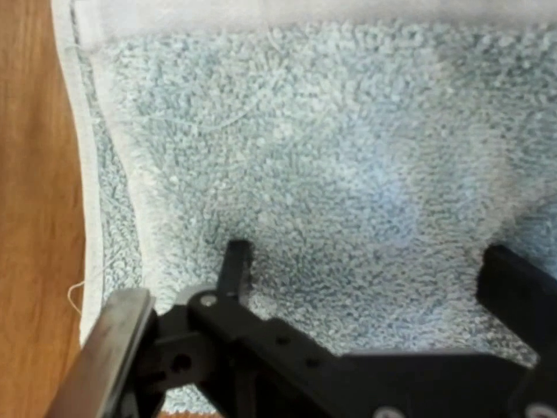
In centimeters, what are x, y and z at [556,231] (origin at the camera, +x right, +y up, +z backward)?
(9.7, -0.8, -14.5)

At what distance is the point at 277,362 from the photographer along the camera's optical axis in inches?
3.40

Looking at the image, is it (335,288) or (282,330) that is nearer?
(282,330)

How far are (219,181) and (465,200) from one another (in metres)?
0.087

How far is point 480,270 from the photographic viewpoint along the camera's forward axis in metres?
0.152

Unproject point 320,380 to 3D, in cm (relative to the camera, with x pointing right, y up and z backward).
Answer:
(0.8, -3.2, -8.0)

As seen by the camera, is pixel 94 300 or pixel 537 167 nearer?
pixel 537 167

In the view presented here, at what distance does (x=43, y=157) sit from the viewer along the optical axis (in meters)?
0.170

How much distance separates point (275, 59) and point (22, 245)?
0.136 metres

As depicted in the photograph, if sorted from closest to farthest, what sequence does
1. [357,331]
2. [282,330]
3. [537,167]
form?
[282,330]
[537,167]
[357,331]

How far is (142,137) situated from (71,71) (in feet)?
0.111

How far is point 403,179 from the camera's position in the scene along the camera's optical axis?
14.4 centimetres

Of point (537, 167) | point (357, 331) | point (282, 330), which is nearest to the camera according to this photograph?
point (282, 330)

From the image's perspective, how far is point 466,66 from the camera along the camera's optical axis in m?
0.132

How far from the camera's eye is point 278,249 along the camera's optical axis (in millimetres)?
162

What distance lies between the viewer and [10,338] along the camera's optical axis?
20.9 cm

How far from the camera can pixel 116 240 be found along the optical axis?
0.173 m

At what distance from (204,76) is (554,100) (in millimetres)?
112

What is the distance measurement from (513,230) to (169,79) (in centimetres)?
13.0

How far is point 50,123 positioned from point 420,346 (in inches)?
6.60

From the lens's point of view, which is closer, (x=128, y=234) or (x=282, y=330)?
(x=282, y=330)

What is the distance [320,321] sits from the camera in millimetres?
172

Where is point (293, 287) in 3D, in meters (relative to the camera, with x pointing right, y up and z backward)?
(0.006, -0.031, -0.168)
